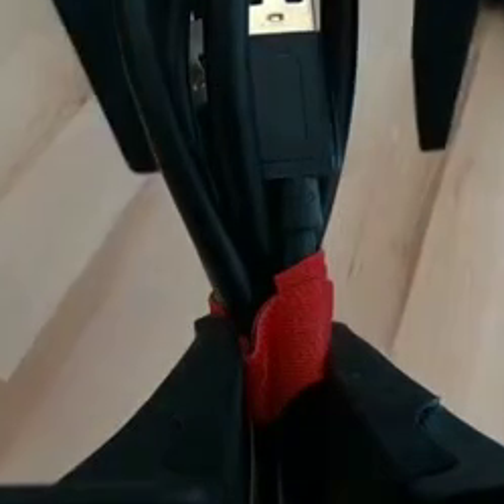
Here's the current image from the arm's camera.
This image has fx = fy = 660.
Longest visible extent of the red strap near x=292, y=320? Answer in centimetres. 2.1 cm
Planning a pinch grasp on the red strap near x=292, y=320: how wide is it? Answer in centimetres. 1.0 cm
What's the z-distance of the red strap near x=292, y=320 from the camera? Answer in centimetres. 8.8 cm
